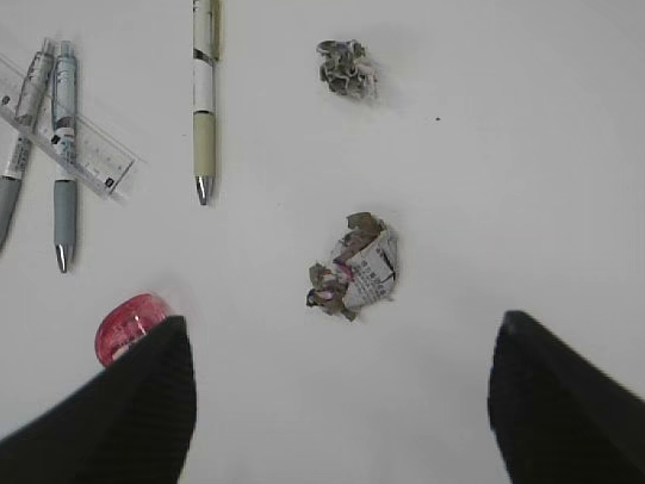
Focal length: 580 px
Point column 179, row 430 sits eleven centimetres from the camera.
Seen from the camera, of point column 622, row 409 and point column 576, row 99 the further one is point column 576, row 99.
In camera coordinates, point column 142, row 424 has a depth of nine centimetres.
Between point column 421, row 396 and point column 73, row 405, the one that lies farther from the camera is point column 421, row 396.
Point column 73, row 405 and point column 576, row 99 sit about twenty-eight centimetres from each other.
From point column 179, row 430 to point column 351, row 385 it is twenty centimetres.
